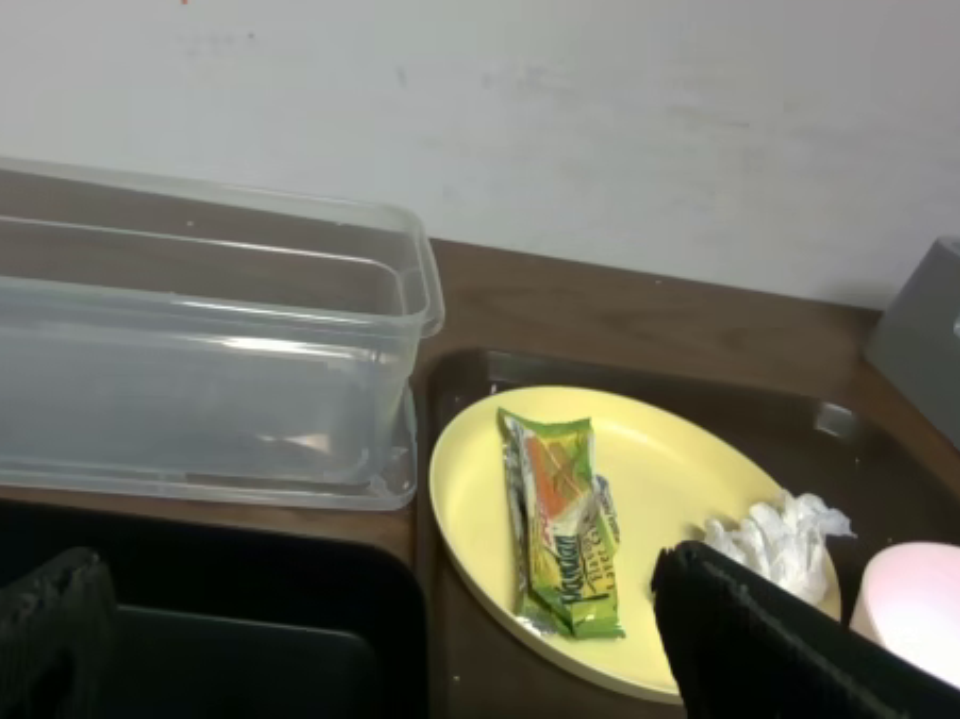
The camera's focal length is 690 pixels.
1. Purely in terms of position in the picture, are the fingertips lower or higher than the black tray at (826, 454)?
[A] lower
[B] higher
[A] lower
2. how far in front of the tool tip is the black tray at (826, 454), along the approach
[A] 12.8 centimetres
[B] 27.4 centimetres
[B] 27.4 centimetres
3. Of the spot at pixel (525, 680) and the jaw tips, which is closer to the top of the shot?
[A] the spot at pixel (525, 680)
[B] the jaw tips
[B] the jaw tips
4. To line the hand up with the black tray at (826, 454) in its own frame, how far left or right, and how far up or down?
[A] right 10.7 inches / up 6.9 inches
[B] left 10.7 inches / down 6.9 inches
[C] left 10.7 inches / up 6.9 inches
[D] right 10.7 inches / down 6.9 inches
[D] right 10.7 inches / down 6.9 inches
